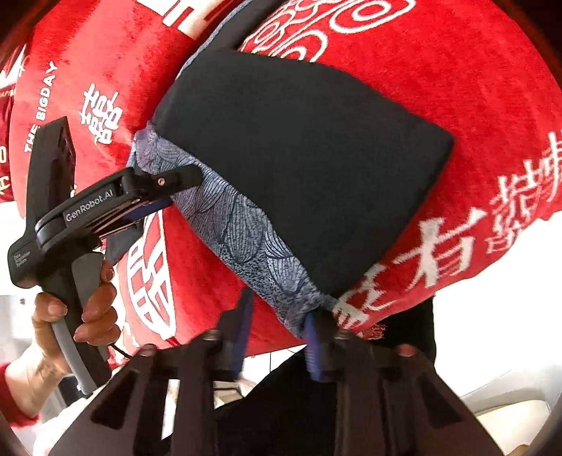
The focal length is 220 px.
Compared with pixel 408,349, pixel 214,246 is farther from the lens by 0.08 m.
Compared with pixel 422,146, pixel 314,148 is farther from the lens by 0.03 m.
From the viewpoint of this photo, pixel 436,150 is 0.08 m away.
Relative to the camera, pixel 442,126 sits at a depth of 0.08 m.
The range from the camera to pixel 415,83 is 0.08 m.
